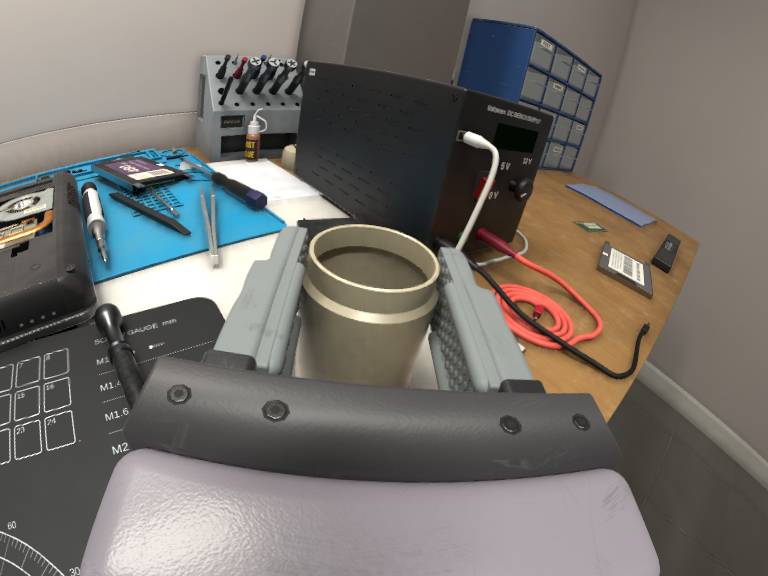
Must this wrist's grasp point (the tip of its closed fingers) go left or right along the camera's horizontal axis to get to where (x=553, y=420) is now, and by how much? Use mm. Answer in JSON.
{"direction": "right", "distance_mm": 40}

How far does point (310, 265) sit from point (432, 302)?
0.151 feet

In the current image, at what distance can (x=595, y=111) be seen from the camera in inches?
46.51

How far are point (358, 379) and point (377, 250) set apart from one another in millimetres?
59

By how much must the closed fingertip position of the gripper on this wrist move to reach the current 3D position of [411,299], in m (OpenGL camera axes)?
(0.015, -0.013, 0.030)

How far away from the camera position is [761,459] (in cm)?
88.3

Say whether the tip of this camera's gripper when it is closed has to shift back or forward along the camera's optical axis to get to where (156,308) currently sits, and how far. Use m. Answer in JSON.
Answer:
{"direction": "forward", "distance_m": 0.026}

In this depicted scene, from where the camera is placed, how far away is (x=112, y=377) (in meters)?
0.135

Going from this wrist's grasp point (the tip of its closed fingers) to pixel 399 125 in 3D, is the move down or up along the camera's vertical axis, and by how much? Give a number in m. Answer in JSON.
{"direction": "up", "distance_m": 0.111}

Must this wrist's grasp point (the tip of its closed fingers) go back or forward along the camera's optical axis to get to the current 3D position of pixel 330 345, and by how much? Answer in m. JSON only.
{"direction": "back", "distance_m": 0.024}

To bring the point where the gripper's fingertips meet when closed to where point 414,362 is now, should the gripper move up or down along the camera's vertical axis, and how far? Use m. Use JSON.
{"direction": "down", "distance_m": 0.039}

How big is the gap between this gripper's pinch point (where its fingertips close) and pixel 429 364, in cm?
6.9

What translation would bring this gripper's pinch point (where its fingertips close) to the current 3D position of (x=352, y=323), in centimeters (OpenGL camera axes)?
(-0.4, -2.1, 3.2)

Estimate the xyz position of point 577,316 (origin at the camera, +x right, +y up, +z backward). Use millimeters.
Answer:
(154, -23, -267)

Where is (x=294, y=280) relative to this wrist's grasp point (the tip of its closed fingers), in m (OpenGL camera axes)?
(-0.021, -0.007, 0.043)

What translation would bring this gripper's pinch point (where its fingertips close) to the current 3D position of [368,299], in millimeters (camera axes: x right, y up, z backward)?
(1, -13, 35)

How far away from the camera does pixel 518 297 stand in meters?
0.265

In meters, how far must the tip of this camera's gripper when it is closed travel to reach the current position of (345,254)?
0.016

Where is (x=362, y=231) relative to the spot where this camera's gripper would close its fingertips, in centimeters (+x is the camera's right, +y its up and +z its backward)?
(-0.3, 1.5, -0.3)

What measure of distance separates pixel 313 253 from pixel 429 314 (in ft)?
0.154
